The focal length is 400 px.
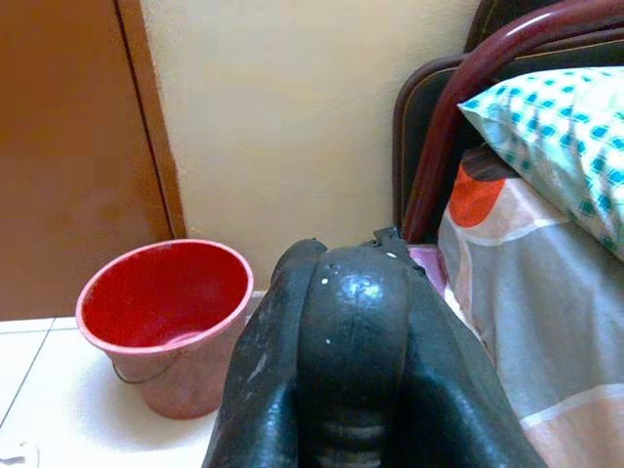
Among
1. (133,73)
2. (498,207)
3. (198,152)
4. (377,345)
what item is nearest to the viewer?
(377,345)

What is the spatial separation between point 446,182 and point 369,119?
0.601ft

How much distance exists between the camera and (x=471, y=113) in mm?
561

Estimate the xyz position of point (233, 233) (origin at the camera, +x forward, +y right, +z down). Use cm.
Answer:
(86.3, -17.3, 1.0)

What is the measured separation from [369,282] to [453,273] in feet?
1.980

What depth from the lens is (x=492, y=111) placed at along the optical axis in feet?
1.757

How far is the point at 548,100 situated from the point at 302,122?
15.49 inches

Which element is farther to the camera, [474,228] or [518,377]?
[474,228]

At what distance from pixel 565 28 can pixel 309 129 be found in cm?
40.9

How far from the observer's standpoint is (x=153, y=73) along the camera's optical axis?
2.144 feet

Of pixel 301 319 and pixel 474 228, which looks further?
pixel 474 228

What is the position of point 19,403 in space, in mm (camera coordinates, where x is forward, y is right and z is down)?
(807, -596, 354)

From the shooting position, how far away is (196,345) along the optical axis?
0.656 m

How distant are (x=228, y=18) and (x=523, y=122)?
45.2 cm

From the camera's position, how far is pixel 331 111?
2.341ft

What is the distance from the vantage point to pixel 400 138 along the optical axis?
71.4cm

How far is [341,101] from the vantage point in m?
0.704

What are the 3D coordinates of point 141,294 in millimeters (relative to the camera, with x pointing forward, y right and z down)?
(807, -349, 134)

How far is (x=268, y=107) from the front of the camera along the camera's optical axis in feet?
2.306

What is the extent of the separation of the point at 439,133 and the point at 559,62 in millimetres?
182

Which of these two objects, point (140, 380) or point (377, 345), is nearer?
point (377, 345)

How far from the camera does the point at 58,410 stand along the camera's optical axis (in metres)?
0.800

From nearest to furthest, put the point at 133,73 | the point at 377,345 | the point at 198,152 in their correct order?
the point at 377,345
the point at 133,73
the point at 198,152
